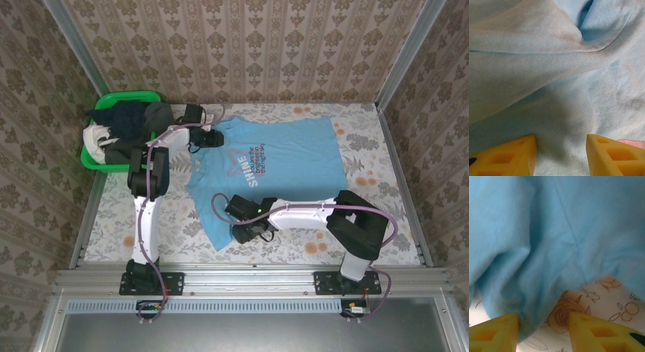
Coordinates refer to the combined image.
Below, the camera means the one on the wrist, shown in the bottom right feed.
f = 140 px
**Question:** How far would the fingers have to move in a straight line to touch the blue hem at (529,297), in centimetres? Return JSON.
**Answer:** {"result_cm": 1.6}

